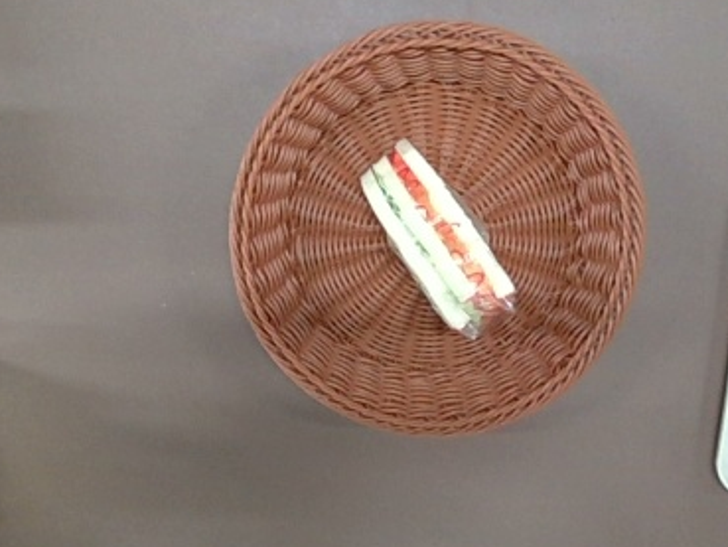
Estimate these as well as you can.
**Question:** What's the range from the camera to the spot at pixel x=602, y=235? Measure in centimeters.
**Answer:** Close to 55.6 centimeters.

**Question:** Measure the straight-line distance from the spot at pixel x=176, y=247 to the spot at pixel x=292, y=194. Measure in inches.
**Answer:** Best guess: 4.2 inches.

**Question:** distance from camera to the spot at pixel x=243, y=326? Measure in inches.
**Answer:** 24.4 inches or so.

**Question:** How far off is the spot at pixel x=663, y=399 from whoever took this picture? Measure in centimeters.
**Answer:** Looks like 61.2 centimeters.

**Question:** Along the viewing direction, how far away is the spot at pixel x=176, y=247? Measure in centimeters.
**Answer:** Depth: 61.2 centimeters.

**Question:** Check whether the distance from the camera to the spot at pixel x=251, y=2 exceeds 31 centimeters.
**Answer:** Yes.

